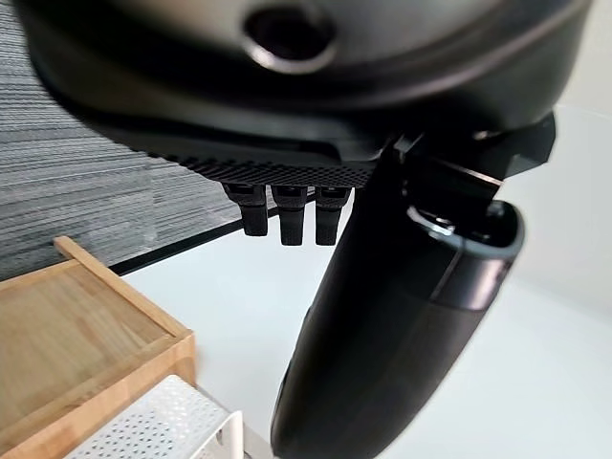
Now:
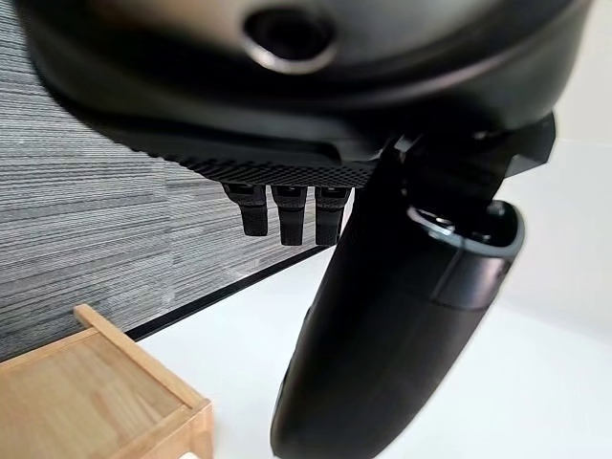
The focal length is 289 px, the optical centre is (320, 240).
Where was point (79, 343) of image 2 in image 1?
[62, 273]
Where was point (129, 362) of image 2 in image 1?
[113, 294]
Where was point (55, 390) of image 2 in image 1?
[41, 315]
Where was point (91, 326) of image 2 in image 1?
[73, 258]
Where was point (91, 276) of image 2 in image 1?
[69, 209]
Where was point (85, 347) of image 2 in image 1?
[68, 277]
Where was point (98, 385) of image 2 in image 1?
[84, 313]
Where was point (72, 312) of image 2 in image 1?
[52, 243]
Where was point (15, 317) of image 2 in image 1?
out of view
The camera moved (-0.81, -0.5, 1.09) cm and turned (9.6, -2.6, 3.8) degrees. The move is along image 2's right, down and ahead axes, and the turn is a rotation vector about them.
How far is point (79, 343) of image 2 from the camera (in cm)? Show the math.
In image 1: (62, 273)
Lens distortion: small
Without the rotation = (62, 273) rotated by (-9.6, 2.6, -3.8) degrees = (80, 338)
Disparity in y = 338 - 343 = -5 px, too small to triangulate
Depth ≈ 54.6 cm
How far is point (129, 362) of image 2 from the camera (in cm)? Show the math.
In image 1: (113, 294)
Lens distortion: small
Without the rotation = (113, 294) rotated by (-9.6, 2.6, -3.8) degrees = (128, 357)
Disparity in y = 357 - 362 = -5 px, too small to triangulate
Depth ≈ 51.4 cm
